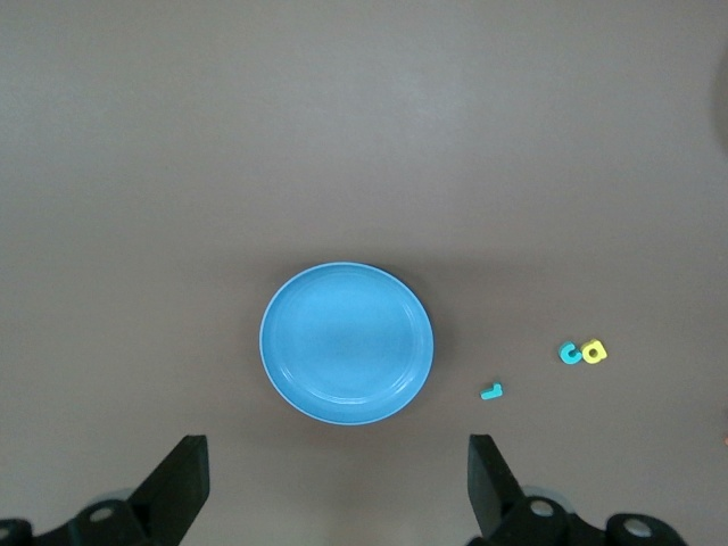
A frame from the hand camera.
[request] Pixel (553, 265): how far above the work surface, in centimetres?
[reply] 0.0
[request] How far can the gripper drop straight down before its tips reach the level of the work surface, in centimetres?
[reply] 34.5
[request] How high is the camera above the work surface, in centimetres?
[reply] 49.0
